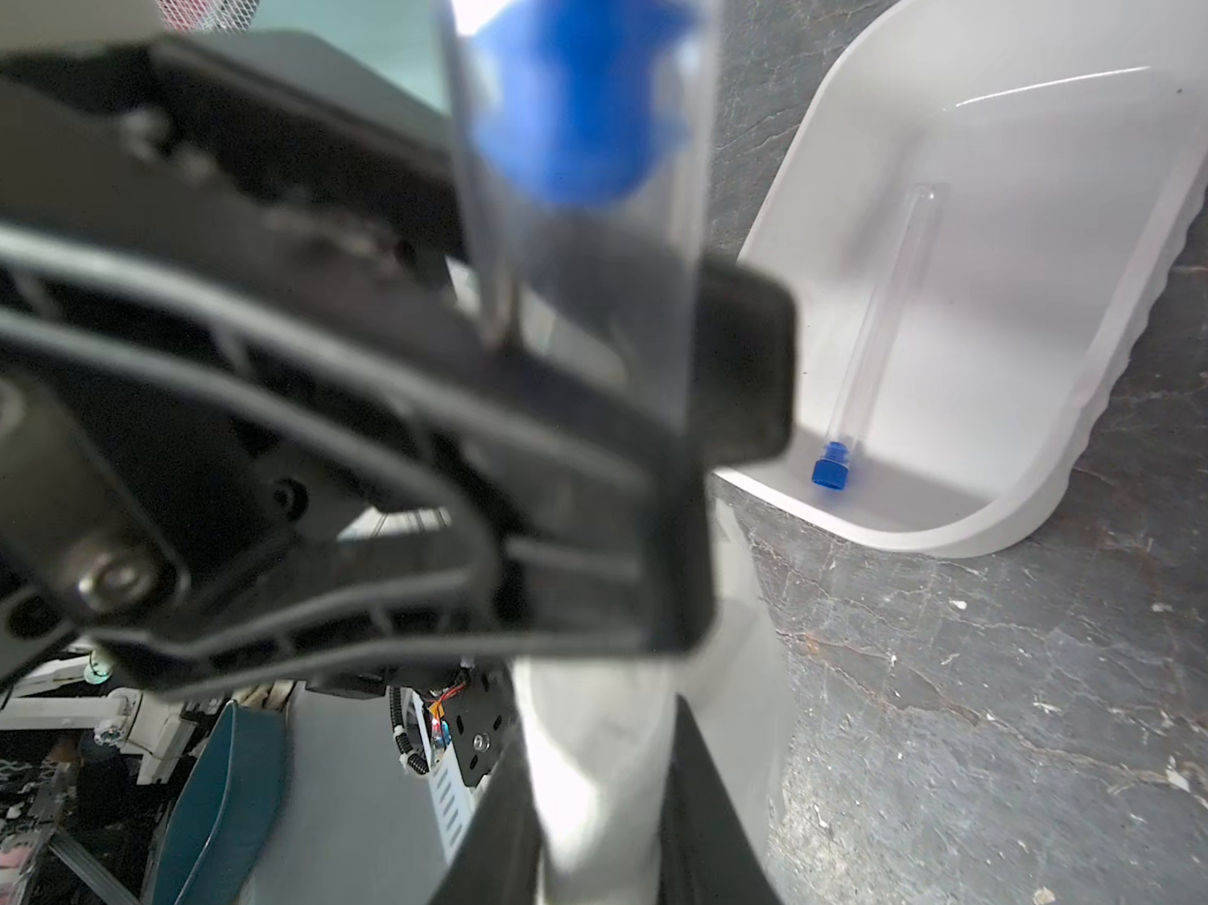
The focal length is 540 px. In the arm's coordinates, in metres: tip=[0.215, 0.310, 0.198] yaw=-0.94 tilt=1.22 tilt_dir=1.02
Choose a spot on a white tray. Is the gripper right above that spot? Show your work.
White tray: pixel (1051, 93)
Where the gripper would land: (959, 793)
Gap right in the image ≈ 0.135 m
Gap up in the image ≈ 0.265 m
Image right, in the arm's axes = (cos(yaw), sin(yaw)) = (cos(-0.94), sin(-0.94)) = (0.590, -0.808)
Image up, in the arm's axes = (-sin(yaw), cos(yaw)) = (0.808, 0.590)
Move = gap right · image right + gap up · image up = 0.135 · (0.590, -0.808) + 0.265 · (0.808, 0.590) = (0.294, 0.047) m
New position = tip + move = (0.215, 0.310) + (0.294, 0.047) = (0.509, 0.357) m
Distance to move = √(0.294² + 0.047²) = 0.298 m
Lined up (within 0.02 m)? 0.298 ≥ 0.02, so no
